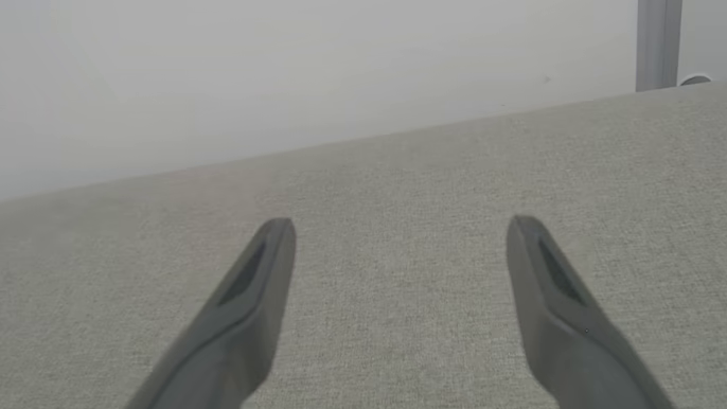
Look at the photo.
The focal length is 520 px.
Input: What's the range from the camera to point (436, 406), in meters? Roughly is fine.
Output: 0.24
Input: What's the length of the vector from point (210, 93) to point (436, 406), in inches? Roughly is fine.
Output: 20
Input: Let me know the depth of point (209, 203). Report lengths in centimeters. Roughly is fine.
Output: 43
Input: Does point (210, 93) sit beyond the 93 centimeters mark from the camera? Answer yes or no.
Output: no
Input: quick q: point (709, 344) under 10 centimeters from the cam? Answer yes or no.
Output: no
